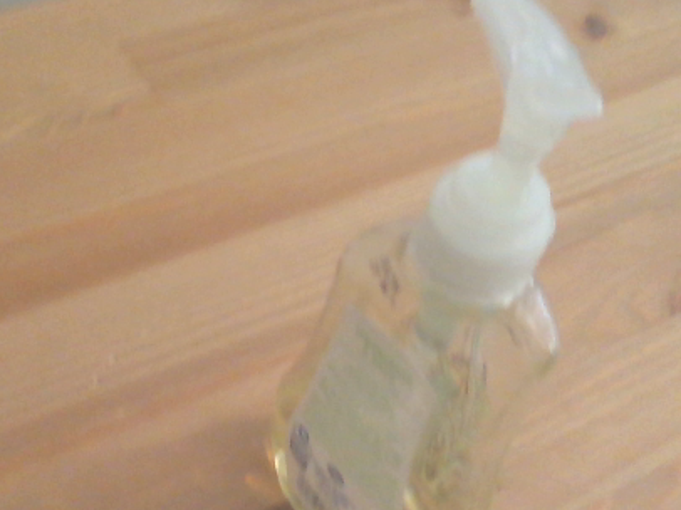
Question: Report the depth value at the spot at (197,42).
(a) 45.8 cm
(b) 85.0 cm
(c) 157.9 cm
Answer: a

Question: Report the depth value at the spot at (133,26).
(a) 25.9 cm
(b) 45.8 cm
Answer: b

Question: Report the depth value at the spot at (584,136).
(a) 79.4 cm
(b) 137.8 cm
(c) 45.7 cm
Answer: c

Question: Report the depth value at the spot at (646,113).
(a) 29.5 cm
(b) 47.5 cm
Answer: b

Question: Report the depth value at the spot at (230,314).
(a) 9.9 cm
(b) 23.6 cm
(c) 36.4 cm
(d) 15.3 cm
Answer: c

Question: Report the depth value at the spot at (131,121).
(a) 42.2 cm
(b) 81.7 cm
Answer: a

